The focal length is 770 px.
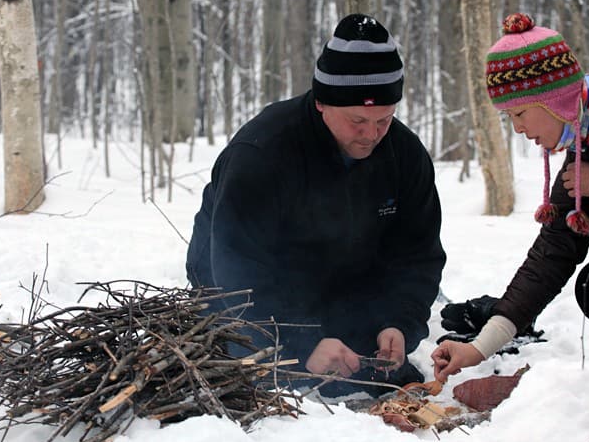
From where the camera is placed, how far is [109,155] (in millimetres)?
12885

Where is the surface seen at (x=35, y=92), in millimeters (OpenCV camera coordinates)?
(-2110, -1047, 6290)

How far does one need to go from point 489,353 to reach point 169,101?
32.2 feet

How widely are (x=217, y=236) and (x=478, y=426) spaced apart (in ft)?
4.15

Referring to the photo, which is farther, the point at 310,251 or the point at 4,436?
the point at 310,251

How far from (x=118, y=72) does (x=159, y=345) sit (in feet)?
83.0

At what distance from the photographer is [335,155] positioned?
3.10 m

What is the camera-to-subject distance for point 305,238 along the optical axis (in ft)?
10.5

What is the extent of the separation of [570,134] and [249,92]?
1571cm

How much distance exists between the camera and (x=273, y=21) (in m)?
14.3

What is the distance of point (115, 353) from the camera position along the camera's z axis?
229 centimetres

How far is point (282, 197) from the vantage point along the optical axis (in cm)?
310

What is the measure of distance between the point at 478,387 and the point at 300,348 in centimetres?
69

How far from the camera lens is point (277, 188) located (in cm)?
307

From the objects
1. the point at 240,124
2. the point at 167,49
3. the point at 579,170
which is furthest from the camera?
the point at 240,124

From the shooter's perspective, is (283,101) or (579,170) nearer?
(579,170)

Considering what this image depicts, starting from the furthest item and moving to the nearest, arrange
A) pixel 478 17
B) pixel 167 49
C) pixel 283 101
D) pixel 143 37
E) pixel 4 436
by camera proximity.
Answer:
pixel 167 49 > pixel 143 37 > pixel 478 17 > pixel 283 101 > pixel 4 436

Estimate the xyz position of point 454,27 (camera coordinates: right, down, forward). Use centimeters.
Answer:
(254, -307, 1229)

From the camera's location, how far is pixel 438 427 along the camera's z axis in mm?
2532

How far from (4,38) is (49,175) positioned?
3848 millimetres

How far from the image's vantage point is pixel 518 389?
83.7 inches

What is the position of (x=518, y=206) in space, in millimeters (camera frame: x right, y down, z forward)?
(1974, -128, 6842)

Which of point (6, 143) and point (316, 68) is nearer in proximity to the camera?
point (316, 68)
